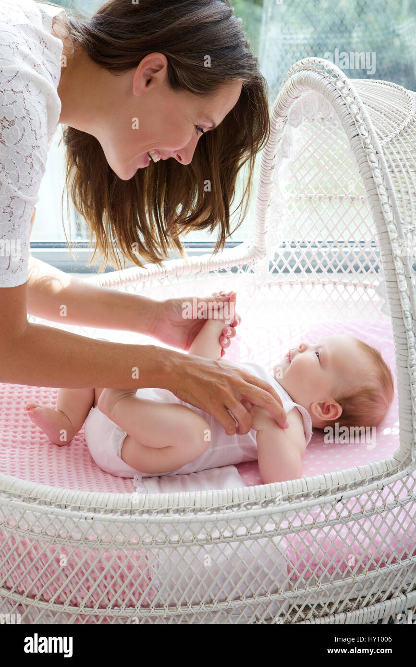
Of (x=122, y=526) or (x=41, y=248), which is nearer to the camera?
(x=122, y=526)

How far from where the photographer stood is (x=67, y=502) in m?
0.86

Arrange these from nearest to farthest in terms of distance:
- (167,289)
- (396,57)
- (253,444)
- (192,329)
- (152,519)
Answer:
(152,519) < (253,444) < (192,329) < (167,289) < (396,57)

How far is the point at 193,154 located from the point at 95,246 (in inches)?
13.2

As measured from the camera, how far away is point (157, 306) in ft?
4.41

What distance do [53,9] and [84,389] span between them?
702 mm

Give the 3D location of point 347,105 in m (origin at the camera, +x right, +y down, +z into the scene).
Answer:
(0.23, -0.37, 0.93)

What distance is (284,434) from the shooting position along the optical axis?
109cm

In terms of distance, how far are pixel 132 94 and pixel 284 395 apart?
67 cm

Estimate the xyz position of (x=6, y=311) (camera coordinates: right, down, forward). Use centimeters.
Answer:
(-29, -3, 84)

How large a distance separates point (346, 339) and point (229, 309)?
0.88 ft

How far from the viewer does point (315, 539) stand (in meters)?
0.90

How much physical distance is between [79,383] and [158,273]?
697 mm

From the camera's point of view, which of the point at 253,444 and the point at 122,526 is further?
the point at 253,444

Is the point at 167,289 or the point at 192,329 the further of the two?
the point at 167,289

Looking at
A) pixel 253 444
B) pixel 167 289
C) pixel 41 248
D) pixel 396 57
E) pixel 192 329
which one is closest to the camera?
pixel 253 444

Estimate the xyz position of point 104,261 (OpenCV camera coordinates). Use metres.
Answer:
(-0.24, -0.17, 1.36)

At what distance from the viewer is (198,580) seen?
2.92 feet

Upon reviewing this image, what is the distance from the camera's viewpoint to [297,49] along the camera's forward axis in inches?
81.7

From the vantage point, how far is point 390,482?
0.90 meters

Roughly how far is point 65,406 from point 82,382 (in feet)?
0.88

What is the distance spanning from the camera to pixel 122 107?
0.97 m

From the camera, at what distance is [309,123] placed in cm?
157
